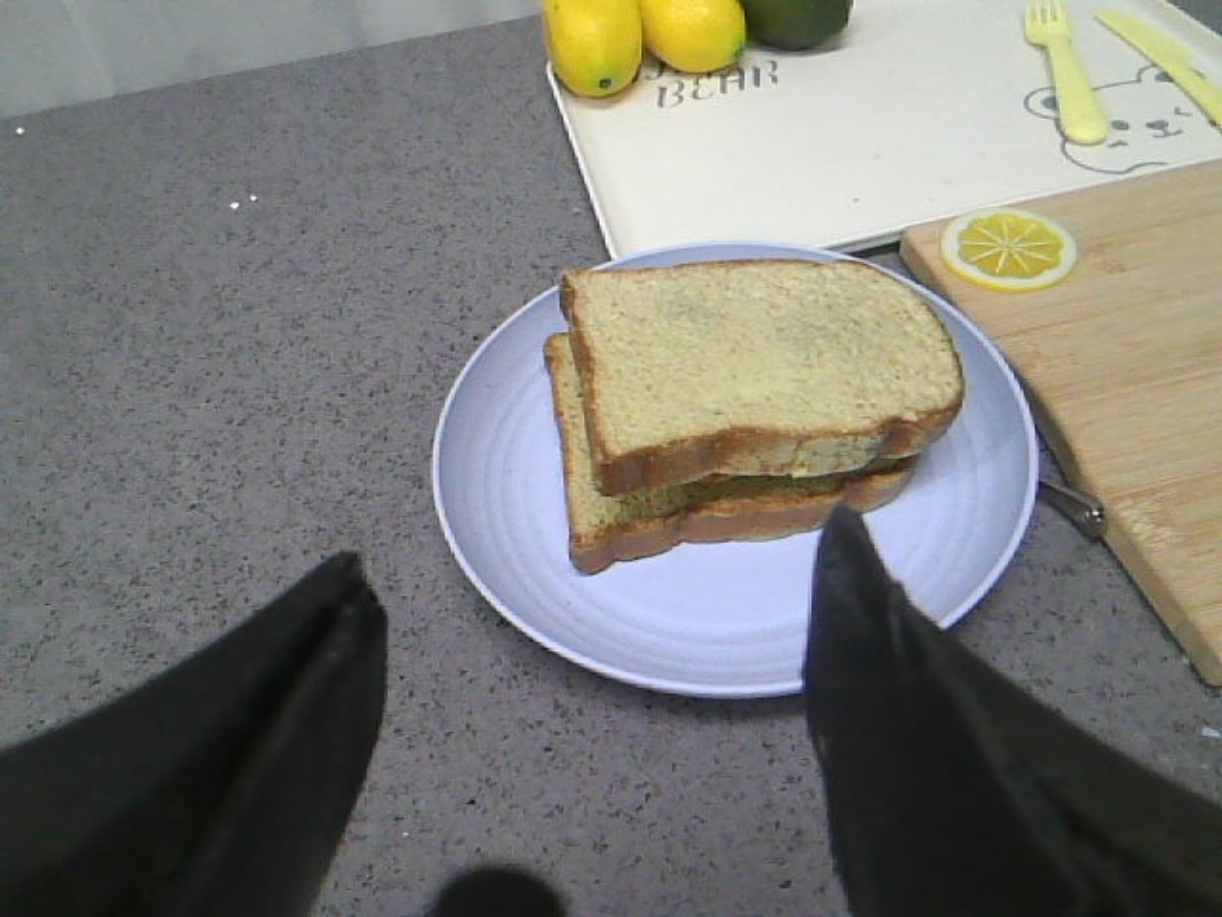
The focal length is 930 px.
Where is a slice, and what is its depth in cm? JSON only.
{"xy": [722, 367], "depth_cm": 33.9}
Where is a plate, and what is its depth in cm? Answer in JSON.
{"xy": [697, 619], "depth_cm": 33.4}
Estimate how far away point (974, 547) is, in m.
0.326
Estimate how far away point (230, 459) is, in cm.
41.9
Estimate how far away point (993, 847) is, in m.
0.075
